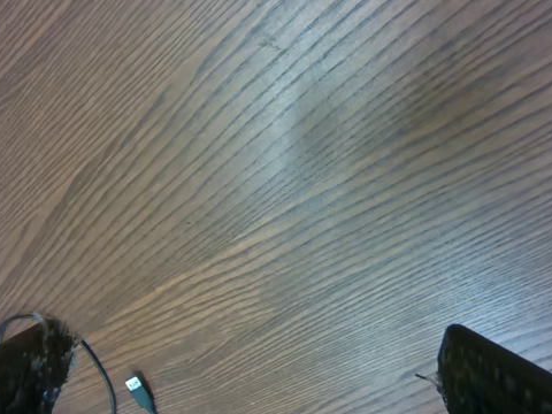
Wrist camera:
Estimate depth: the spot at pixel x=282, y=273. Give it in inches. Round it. 12 in
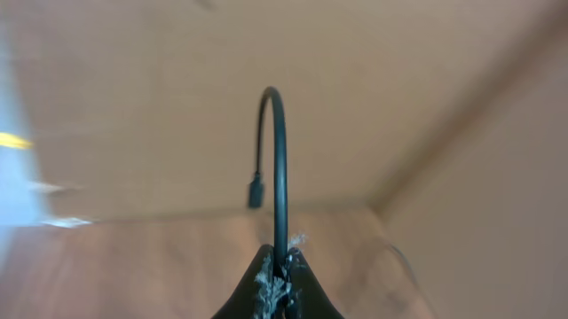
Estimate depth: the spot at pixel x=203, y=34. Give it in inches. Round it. 14 in
